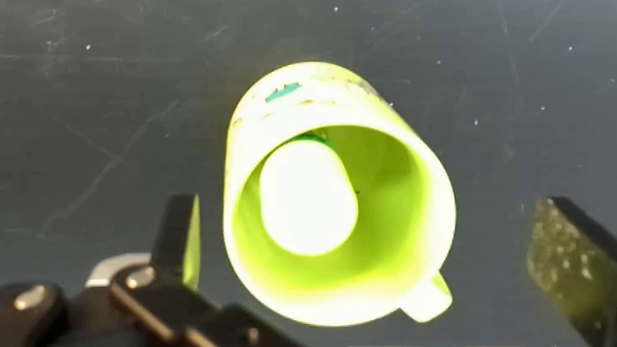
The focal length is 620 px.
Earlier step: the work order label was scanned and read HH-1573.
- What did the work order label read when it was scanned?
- The work order label read HH-1573.
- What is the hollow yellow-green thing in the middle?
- A cup or mug.
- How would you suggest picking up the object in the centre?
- Close the gripper gently around its outer sides and keep it steady so that what's inside doesn't fall out.
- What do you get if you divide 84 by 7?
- 12
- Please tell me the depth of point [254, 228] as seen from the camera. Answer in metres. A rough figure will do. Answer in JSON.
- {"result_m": 0.25}
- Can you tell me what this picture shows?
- A yellow-green cup with a white rounded object inside lies on a dark, scratched surface between the fingers of a gripper.
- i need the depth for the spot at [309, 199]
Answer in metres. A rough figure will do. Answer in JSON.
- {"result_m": 0.20}
